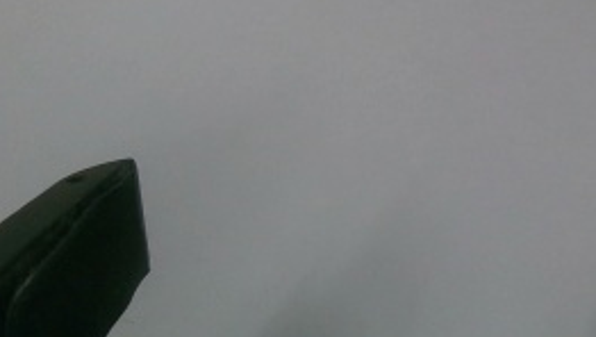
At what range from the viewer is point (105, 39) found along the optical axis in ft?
0.790

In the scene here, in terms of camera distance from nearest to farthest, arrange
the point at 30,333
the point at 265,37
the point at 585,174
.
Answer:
the point at 30,333
the point at 585,174
the point at 265,37

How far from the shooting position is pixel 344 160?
0.638 ft

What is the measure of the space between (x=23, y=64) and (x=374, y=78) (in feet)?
0.519

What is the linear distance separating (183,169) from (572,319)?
14.4 cm

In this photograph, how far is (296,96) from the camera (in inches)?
8.56

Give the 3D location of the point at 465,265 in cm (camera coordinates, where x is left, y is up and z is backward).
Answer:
(-5.7, -3.3, -16.6)

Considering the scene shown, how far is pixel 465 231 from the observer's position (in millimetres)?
174

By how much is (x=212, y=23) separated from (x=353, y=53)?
73mm

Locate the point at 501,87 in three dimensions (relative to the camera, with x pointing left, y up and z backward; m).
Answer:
(-0.096, 0.038, -0.223)

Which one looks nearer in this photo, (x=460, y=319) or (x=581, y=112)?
(x=460, y=319)

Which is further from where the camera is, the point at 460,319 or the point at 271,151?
the point at 271,151

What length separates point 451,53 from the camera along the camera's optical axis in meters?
0.239

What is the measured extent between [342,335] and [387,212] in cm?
4.8

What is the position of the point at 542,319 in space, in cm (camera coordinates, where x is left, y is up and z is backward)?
(-7.8, -4.8, -15.4)

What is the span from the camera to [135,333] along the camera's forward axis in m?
0.152

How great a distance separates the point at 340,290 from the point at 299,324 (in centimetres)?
1.7

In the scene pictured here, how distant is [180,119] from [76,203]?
13.4 centimetres

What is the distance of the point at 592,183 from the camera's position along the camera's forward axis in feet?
0.618

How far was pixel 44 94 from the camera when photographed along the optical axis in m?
0.216

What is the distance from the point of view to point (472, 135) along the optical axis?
0.203 m

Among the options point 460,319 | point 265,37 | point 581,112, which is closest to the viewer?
point 460,319

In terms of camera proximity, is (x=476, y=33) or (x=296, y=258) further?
(x=476, y=33)
